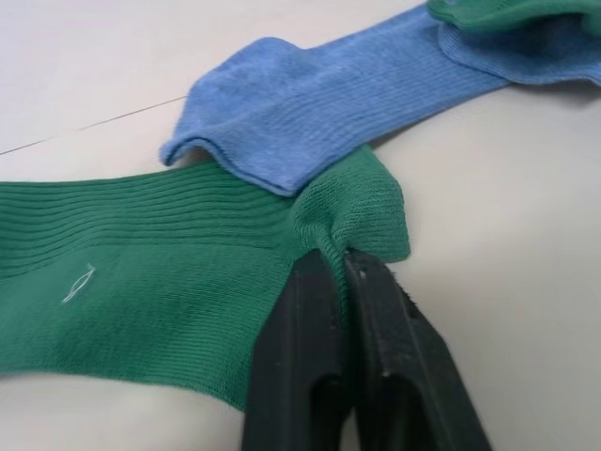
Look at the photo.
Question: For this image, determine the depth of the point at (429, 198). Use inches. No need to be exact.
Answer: 5 in

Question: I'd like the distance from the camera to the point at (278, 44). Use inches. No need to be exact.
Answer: 7 in

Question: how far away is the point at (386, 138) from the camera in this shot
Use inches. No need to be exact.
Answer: 5 in

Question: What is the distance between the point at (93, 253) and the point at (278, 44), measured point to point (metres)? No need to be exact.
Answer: 0.12 m

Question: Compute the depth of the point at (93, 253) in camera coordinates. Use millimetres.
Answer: 113 mm

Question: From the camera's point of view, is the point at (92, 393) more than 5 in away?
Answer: no

